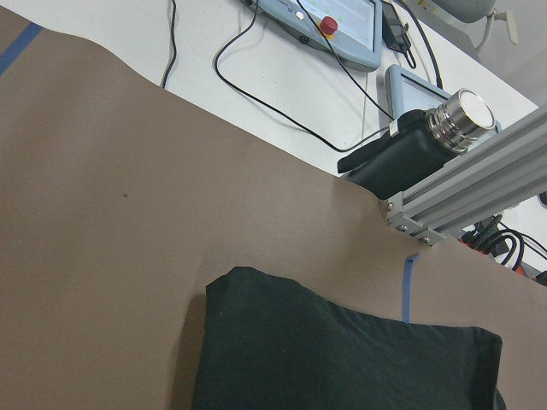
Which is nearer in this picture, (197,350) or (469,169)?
(197,350)

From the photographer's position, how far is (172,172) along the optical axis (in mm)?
330

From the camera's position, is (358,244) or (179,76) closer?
(358,244)

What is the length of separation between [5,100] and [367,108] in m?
0.549

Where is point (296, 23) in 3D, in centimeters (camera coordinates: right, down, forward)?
(3.6, -30.1, 64.9)

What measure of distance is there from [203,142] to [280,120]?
240mm

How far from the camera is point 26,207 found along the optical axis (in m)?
0.264

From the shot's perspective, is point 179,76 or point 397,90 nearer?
point 179,76

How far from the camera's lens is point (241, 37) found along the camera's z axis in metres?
0.614

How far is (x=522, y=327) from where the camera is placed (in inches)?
18.48

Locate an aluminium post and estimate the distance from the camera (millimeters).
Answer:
(461, 187), 356 millimeters

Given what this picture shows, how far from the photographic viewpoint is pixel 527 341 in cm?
46.4

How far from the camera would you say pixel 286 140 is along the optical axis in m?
0.567

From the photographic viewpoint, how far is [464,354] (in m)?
0.399

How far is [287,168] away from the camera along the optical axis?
393 mm

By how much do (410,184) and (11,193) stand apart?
360mm

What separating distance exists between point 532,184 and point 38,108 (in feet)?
1.321

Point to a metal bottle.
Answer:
(461, 119)

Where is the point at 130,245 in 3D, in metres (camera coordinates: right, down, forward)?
(-0.104, 0.028, 0.287)
